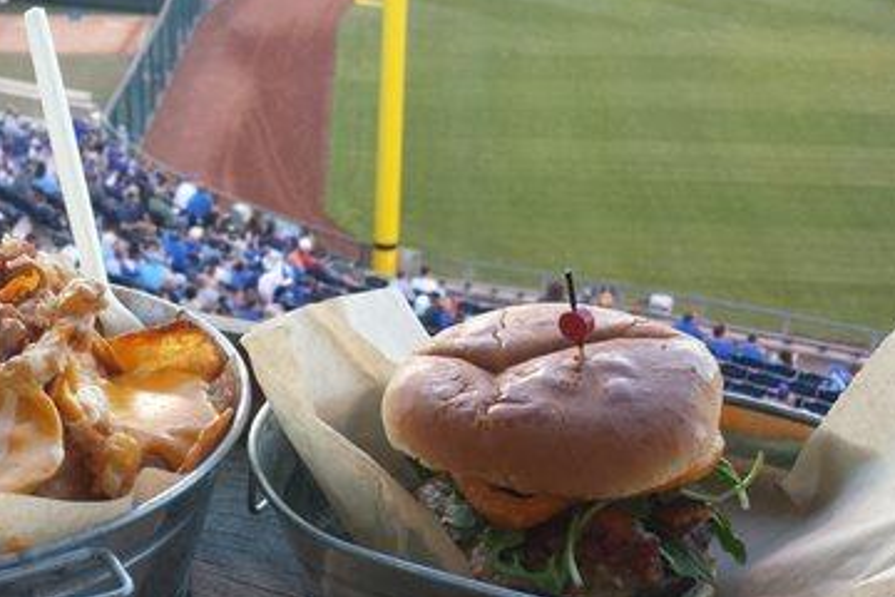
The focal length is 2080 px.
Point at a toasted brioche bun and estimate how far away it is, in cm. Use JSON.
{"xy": [560, 404], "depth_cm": 70.2}
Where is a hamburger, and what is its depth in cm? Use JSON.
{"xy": [573, 458], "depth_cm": 69.3}
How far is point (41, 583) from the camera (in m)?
0.649
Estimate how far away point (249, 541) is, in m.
0.815
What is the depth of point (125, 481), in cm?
67.7
